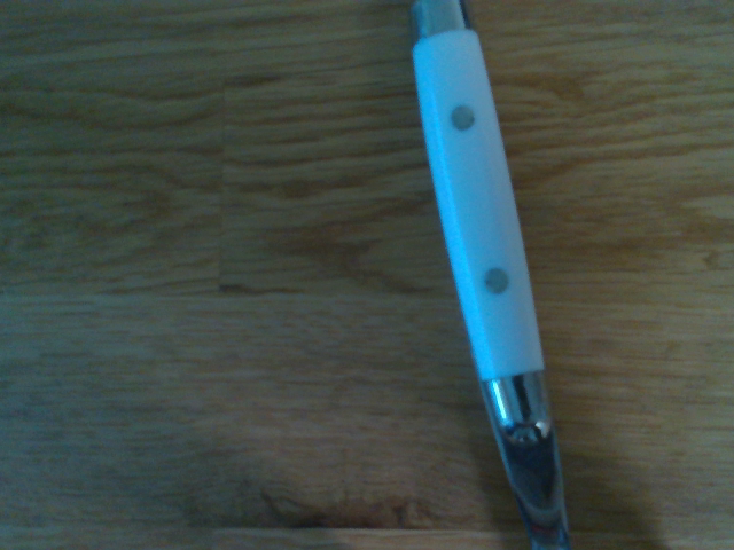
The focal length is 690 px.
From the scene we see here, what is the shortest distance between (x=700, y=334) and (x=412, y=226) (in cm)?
6.7

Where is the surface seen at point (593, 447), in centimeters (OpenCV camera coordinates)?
(4.9, 3.9, 15.2)

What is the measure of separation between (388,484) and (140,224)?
3.25 inches

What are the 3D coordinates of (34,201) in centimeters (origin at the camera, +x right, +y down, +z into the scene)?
(-7.9, -1.6, 16.6)

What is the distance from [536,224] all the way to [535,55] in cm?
4.0

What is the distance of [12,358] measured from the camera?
16.1 centimetres

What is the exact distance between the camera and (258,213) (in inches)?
6.41

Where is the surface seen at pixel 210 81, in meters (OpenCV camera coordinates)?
(-0.038, -0.045, 0.168)

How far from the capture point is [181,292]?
161mm

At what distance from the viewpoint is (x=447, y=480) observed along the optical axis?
0.499ft

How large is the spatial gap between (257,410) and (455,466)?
4.6 centimetres

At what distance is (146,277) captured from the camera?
0.16 m

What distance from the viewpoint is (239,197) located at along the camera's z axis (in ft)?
0.54

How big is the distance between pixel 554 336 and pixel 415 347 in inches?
1.22

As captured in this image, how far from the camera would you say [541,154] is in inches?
6.34

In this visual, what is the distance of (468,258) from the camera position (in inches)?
5.69

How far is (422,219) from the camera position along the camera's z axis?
0.527 ft
